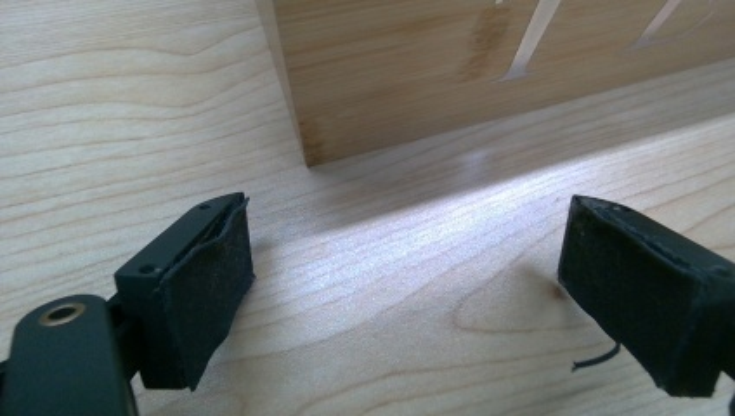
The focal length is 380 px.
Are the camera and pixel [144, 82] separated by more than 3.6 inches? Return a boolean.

true

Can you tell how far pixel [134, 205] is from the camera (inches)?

4.3 inches

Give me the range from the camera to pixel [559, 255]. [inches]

4.1 inches

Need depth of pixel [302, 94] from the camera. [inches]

3.4 inches

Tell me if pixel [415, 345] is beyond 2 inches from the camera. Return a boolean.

true

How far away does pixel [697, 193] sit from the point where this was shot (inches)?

4.5 inches

